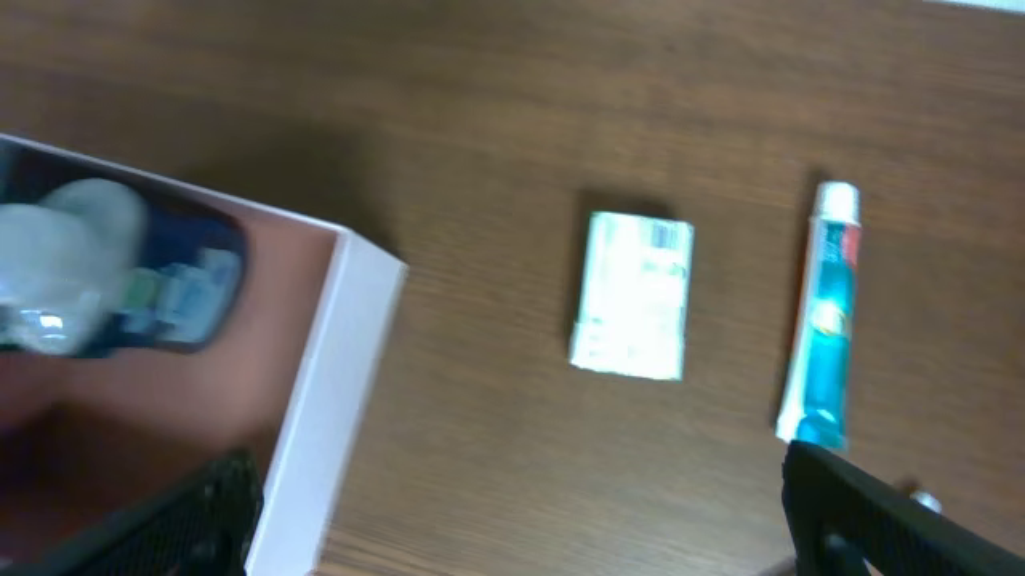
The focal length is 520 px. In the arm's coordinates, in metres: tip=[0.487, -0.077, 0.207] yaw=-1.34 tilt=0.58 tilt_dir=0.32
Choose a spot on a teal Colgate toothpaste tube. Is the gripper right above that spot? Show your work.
Teal Colgate toothpaste tube: pixel (809, 423)
Where the gripper would land: (530, 400)
Gap right in the image ≈ 0.153 m
Gap up in the image ≈ -0.011 m
Image right, in the arm's axes = (cos(yaw), sin(yaw)) = (cos(-1.34), sin(-1.34)) = (0.229, -0.973)
Image up, in the arm's axes = (-sin(yaw), cos(yaw)) = (0.973, 0.229)
Move = gap right × image right + gap up × image up = 0.153 × (0.229, -0.973) + (-0.011) × (0.973, 0.229) = (0.024, -0.151) m
New position = tip + move = (0.487, -0.077) + (0.024, -0.151) = (0.511, -0.228) m
Distance to move = √(0.024² + (-0.151)²) = 0.153 m
Lined up (within 0.02 m)? 0.153 ≥ 0.02, so no
